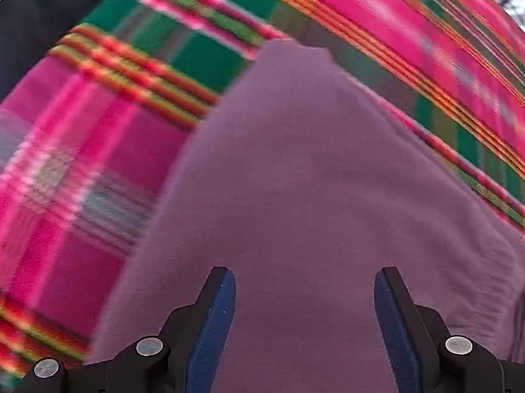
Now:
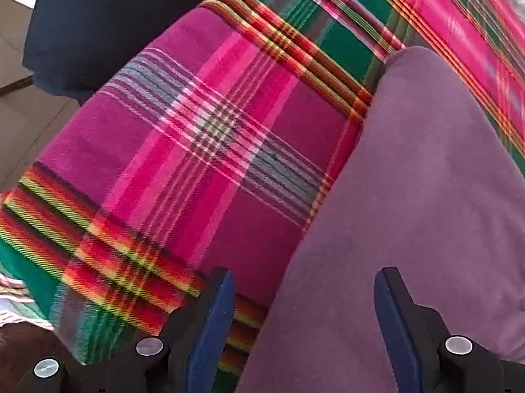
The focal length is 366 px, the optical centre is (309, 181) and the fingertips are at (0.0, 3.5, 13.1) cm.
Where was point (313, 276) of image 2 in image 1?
[134, 311]
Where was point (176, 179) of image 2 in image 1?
[14, 230]
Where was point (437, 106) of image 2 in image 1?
[296, 104]
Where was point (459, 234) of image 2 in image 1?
[337, 245]
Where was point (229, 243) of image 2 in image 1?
[60, 285]
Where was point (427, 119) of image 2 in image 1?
[279, 122]
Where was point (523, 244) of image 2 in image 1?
[442, 247]
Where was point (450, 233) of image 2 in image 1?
[323, 245]
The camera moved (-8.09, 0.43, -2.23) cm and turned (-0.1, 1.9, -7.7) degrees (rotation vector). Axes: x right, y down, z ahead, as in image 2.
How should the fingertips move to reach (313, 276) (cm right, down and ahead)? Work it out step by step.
Match in image 1: (134, 311)
Lens distortion: too large to triangulate
Depth ≈ 13.6 cm
Right of the camera ≈ 0.2 cm
Down from the camera ≈ 3.7 cm
Offset = (right, down, depth) − fingertips = (0.2, 3.7, 13.6) − (0.0, 3.5, 13.1) = (0.2, 0.2, 0.5) cm
Between the fingers? yes
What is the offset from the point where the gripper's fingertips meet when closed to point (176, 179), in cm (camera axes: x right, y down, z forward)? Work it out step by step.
Match in image 1: (14, 230)
Lens distortion: too large to triangulate
Depth ≈ 13.7 cm
Right of the camera ≈ -5.2 cm
Down from the camera ≈ -0.1 cm
Offset = (right, down, depth) − fingertips = (-5.2, -0.1, 13.7) − (0.0, 3.5, 13.1) = (-5.2, -3.6, 0.6) cm
Between the fingers? no
